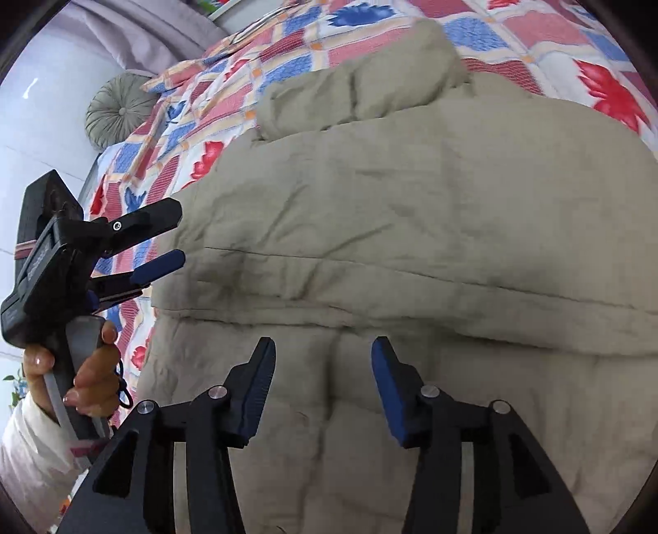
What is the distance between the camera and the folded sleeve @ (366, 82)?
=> approx. 16.9 centimeters
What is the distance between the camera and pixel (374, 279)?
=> approx. 15.3 centimeters
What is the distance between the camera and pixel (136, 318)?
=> approx. 36.7 centimeters
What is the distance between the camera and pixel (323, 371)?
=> approx. 15.3 centimeters
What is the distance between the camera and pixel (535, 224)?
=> approx. 10.5 centimeters
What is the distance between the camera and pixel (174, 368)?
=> approx. 22.9 centimeters
